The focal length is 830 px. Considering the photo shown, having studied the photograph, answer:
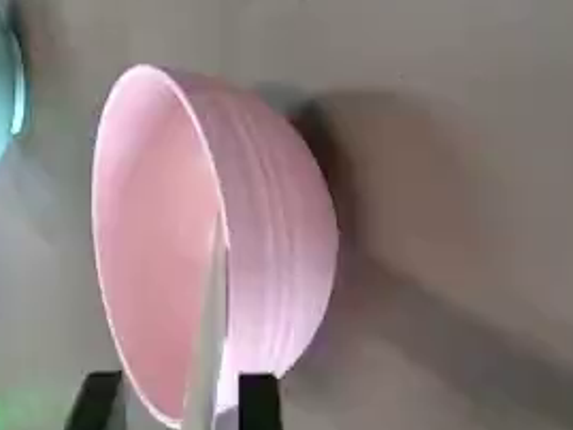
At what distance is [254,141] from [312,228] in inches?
1.23

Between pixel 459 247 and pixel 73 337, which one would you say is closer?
pixel 459 247

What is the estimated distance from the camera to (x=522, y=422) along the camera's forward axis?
22.0 centimetres

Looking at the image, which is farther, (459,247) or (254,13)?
(254,13)

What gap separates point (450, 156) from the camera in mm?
230

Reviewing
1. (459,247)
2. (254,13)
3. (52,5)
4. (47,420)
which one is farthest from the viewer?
(47,420)

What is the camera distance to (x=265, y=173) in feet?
0.785

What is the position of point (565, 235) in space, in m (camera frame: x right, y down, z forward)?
(0.065, 0.004, 0.200)

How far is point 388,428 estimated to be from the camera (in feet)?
0.884

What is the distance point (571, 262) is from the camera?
19.9cm

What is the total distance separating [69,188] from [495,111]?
1.313 ft

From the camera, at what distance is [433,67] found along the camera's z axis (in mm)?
231

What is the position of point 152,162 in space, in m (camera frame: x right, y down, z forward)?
(-0.052, -0.021, 0.319)

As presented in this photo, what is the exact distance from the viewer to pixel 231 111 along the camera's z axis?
0.245 metres

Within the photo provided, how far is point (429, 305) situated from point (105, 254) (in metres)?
0.138

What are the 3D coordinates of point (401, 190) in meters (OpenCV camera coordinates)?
(0.034, -0.008, 0.249)

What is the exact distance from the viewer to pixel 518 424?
0.222 meters

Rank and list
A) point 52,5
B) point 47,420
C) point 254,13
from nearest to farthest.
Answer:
point 254,13
point 52,5
point 47,420

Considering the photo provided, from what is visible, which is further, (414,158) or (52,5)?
(52,5)

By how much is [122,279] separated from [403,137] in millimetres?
135

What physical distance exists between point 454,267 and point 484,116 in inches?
1.74

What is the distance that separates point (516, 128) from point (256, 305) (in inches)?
3.29

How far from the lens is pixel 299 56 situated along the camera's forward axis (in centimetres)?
29.0
